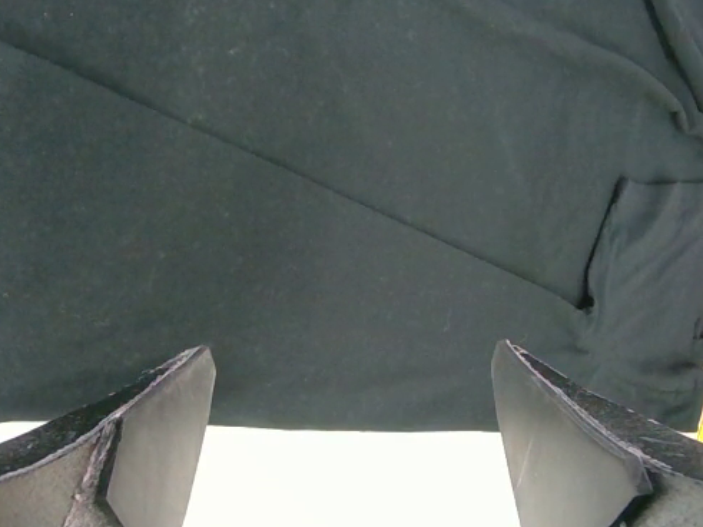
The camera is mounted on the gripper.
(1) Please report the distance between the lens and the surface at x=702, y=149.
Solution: 52.6 centimetres
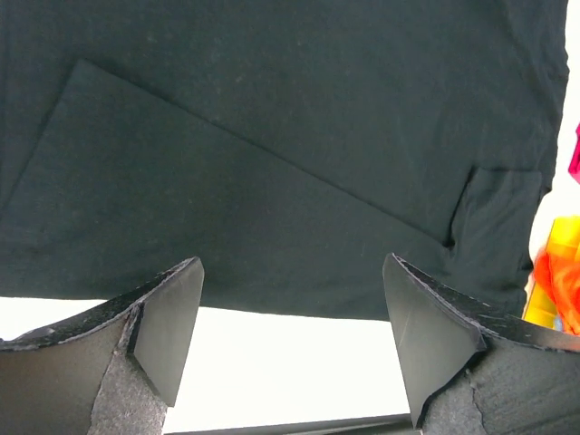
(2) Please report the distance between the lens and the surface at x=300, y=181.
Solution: 31.7 centimetres
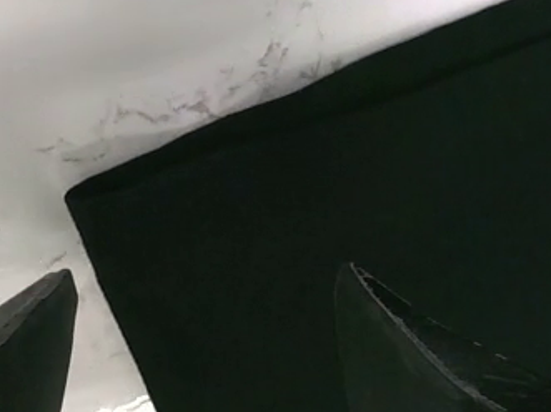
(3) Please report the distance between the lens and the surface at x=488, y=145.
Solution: 19.5 centimetres
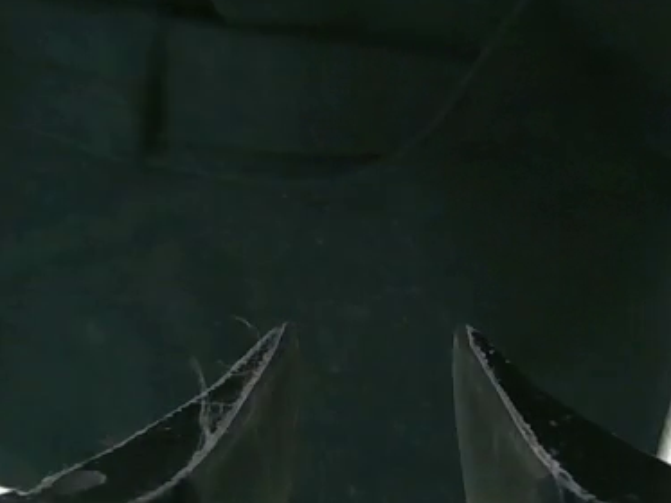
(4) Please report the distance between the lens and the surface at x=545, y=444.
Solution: 8.4 centimetres
